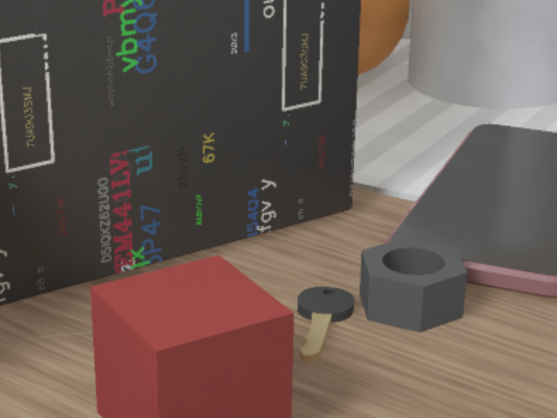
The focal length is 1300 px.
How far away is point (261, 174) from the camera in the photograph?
47.7 cm

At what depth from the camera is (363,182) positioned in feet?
1.754

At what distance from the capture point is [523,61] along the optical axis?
2.002 ft

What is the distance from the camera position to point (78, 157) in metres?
0.429

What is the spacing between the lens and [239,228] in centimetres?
47.9

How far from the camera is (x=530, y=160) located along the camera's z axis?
53.7 centimetres

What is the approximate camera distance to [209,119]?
1.492ft

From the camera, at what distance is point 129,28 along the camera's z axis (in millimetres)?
424
